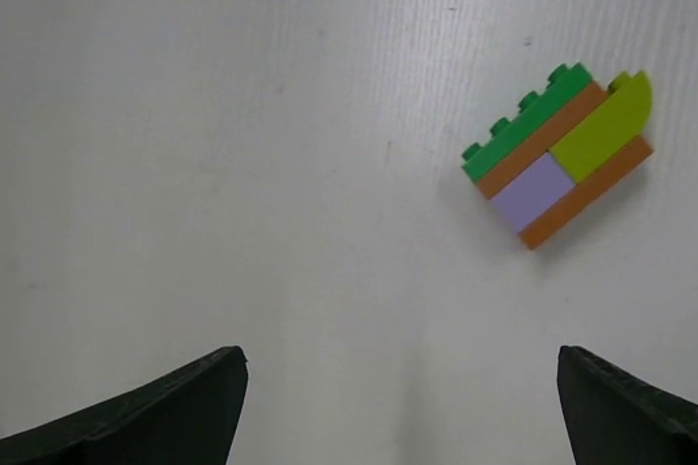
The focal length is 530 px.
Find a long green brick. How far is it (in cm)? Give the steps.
Position in the image: (566, 81)
Edge pixels: (464, 171), (583, 67)
Span in pixels = sqrt((583 - 464)^2 + (171 - 67)^2) = 158 px
Real span ≈ 6.3 cm
Distance = focal length * real span / span in pixels = 530 * 6.3 / 158 = 21.1 cm
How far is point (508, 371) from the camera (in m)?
0.267
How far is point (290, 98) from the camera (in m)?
0.268
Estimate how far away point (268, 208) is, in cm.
27.9
